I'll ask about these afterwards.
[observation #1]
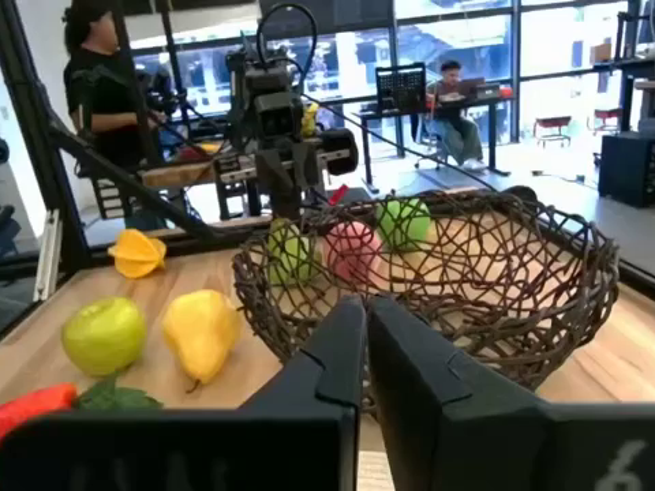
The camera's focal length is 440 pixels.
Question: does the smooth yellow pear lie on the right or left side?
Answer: Left

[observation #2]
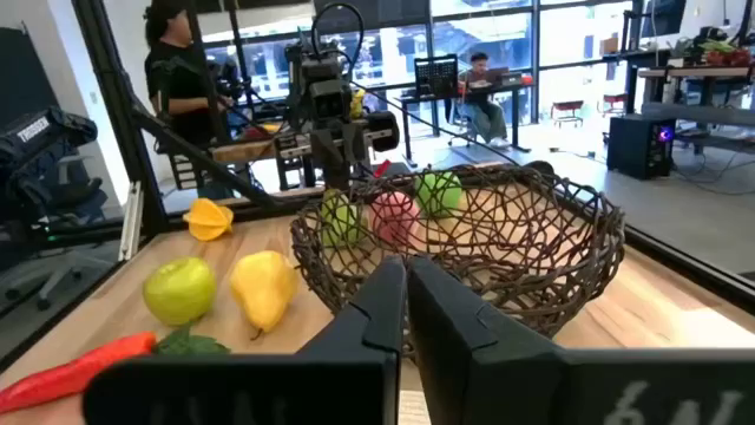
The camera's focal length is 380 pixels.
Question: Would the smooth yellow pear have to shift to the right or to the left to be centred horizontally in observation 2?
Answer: Right

